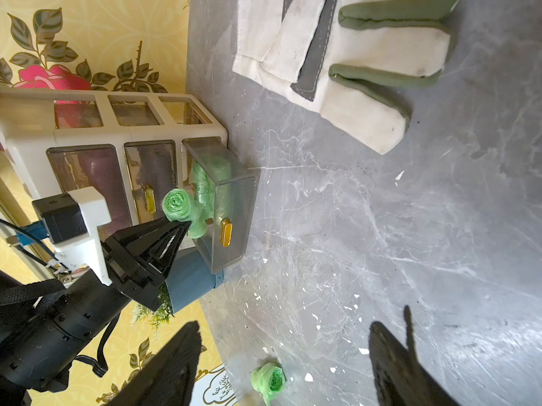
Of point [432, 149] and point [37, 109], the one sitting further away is point [37, 109].
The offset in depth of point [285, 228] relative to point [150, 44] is -0.148 metres.
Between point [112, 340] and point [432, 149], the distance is 1.047 metres.
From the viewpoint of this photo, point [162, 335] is 0.851 metres away.
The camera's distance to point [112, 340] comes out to 0.811 metres.
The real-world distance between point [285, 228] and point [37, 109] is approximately 0.361 metres.
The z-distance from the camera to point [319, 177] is 0.248 metres.
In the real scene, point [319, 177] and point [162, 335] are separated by 0.893 metres, point to point.
